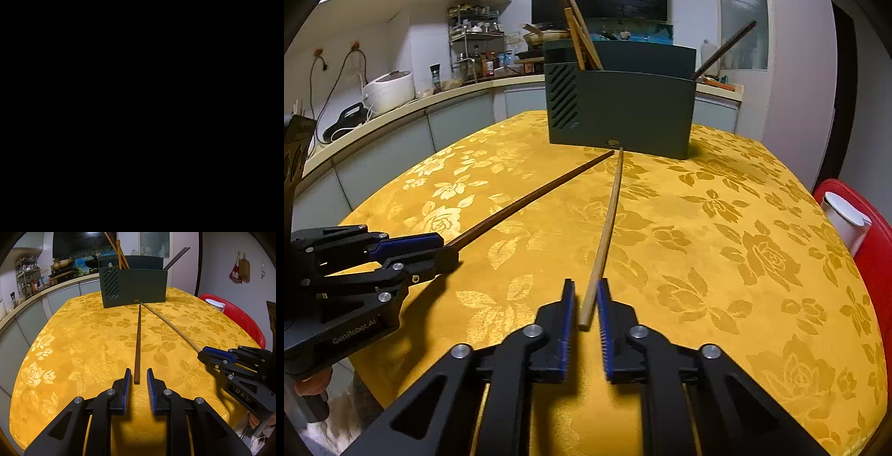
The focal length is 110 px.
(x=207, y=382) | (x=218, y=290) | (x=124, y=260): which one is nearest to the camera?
(x=207, y=382)

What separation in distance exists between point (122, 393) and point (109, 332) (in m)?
0.143

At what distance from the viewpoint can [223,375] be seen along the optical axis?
8.8 cm

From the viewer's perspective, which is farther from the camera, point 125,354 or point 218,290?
point 218,290

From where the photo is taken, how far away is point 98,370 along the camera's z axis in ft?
0.438

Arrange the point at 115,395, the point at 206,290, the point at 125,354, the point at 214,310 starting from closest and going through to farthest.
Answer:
the point at 115,395
the point at 125,354
the point at 214,310
the point at 206,290

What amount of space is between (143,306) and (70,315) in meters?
0.236

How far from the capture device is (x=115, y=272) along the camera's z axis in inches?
9.14

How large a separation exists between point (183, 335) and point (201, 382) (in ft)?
0.334

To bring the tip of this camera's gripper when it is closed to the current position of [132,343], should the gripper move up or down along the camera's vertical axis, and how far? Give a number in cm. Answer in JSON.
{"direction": "up", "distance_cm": 4.1}

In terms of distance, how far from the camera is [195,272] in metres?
0.701

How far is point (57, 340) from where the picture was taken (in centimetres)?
18.4

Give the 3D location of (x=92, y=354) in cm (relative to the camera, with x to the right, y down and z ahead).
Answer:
(-7.0, 1.2, 15.7)

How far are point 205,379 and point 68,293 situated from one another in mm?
1097

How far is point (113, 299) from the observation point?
0.286 meters

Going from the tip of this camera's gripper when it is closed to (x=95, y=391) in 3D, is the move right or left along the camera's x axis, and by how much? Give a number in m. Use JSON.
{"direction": "left", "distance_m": 0.050}

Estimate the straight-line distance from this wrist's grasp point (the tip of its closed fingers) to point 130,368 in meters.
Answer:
0.013

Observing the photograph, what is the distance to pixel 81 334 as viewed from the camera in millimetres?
198

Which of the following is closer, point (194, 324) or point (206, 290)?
point (194, 324)

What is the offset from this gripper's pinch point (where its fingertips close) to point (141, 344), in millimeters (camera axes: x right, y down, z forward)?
(6, -37, 41)

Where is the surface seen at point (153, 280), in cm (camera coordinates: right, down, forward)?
(4.6, -19.8, 27.5)

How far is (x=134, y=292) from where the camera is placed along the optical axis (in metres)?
0.289

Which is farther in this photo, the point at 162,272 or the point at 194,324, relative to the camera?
the point at 162,272

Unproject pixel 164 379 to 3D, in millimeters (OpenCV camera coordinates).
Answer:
(33, 40, 124)

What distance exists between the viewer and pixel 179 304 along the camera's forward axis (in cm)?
32.7

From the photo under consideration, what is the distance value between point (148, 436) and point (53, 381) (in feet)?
0.474

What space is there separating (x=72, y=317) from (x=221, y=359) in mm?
356
